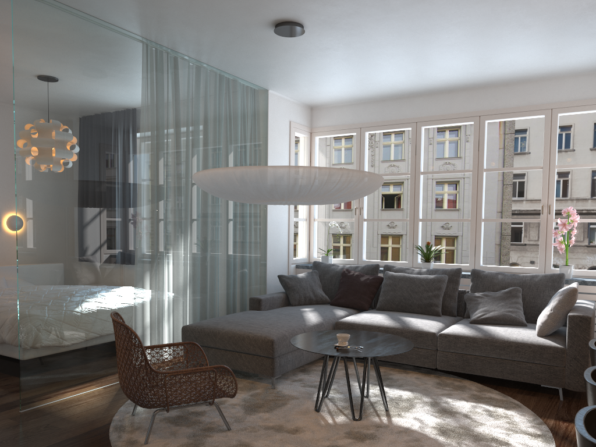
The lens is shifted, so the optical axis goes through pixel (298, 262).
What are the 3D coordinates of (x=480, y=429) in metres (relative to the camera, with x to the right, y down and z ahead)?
(1.14, 1.04, 3.20)

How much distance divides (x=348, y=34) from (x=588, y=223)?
184 ft

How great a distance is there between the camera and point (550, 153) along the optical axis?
5.14 metres

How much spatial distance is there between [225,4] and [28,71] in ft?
4.55

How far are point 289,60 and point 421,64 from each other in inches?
48.0

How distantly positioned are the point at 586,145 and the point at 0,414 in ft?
194

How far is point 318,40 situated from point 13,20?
2205mm

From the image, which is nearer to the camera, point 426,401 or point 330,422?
point 330,422

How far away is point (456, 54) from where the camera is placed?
450 centimetres

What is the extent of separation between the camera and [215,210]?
504cm

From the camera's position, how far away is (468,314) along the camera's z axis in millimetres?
4892

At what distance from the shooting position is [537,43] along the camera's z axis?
422 cm

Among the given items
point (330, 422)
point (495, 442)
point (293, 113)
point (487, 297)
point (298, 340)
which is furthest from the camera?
point (293, 113)

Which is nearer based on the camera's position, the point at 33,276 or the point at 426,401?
the point at 33,276

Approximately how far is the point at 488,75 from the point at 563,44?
928 mm

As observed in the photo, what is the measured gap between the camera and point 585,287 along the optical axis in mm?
4752

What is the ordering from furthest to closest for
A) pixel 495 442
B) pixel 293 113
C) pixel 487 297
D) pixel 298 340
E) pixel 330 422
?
pixel 293 113
pixel 487 297
pixel 298 340
pixel 330 422
pixel 495 442

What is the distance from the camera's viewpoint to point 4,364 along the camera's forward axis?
4.32 meters

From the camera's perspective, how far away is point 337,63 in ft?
15.7

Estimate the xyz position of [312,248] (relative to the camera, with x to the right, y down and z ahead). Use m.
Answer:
(0.19, -0.17, 6.60)

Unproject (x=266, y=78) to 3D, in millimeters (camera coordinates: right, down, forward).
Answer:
(-321, -1887, 5298)

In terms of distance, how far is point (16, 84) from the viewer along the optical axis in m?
3.32

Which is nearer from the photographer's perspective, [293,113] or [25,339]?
[25,339]
